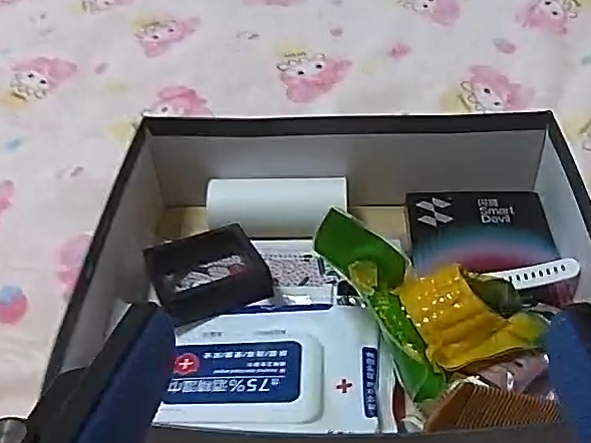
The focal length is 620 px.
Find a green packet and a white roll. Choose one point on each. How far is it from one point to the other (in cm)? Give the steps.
Green packet: pixel (343, 240), depth ≈ 33.6 cm
White roll: pixel (270, 208), depth ≈ 42.9 cm
Gap across the image ≈ 5.4 cm
Depth gap = 42.9 − 33.6 = 9.3 cm
Distance = √(gap across the image² + depth gap²) = √(5.4² + 9.3²) = 10.8 cm
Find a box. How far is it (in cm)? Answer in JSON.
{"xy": [387, 158], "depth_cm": 44.8}
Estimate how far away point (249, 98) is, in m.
0.606
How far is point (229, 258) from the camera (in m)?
0.373
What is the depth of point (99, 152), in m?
0.538
